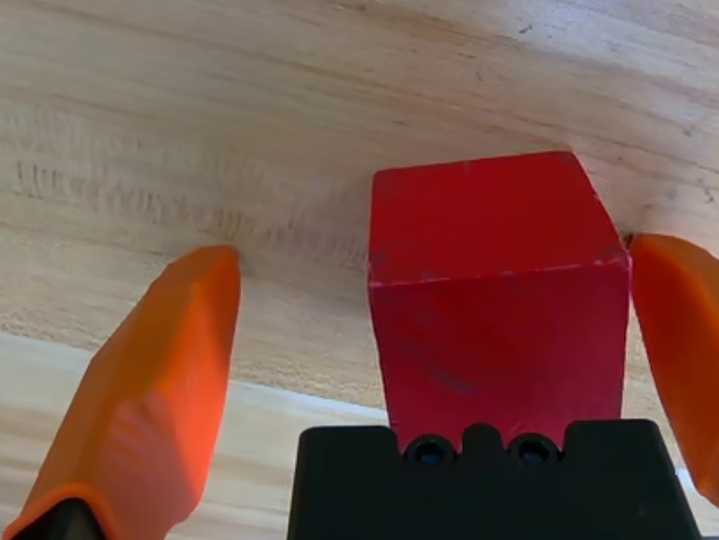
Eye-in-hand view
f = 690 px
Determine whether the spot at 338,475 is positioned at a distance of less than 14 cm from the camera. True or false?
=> true
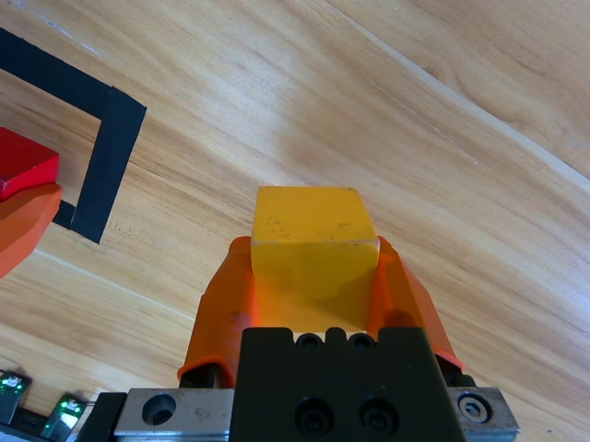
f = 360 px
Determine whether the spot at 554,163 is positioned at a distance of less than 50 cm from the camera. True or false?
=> true
